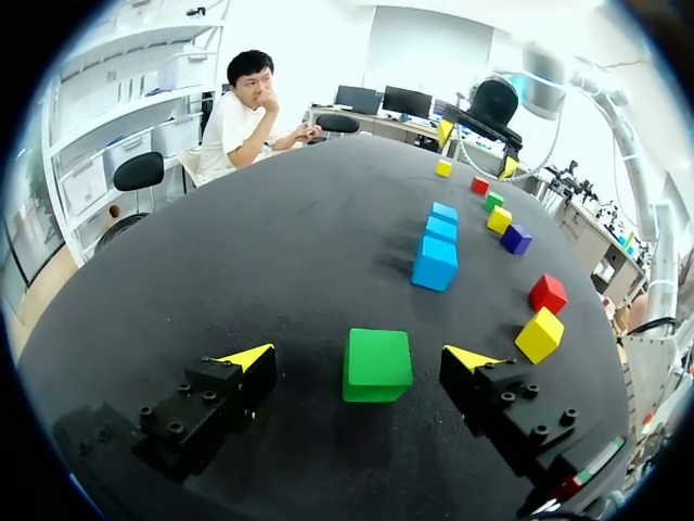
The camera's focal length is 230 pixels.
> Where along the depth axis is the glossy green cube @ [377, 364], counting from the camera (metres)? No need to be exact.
Around 0.10 m.
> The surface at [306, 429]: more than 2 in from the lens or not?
Yes
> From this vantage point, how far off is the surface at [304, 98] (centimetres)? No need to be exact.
Looks like 217 cm.
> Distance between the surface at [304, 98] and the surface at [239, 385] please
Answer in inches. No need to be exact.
My estimate is 118 in.
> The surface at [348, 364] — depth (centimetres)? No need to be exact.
I'd estimate 10 cm.
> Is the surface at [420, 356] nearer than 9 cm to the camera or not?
No
